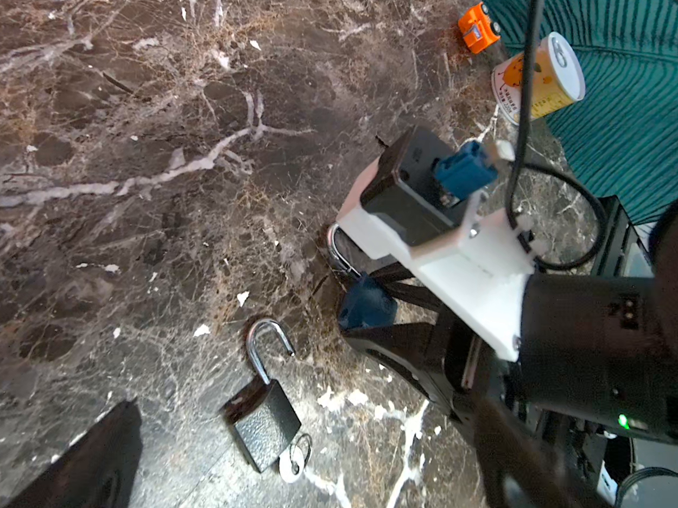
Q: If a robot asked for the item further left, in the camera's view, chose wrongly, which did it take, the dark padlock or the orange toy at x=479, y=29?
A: The orange toy.
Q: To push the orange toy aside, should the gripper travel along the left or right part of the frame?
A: Right.
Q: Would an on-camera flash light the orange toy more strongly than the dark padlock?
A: No.
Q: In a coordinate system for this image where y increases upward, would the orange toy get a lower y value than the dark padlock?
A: No.
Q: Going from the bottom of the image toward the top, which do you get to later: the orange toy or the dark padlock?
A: The orange toy.
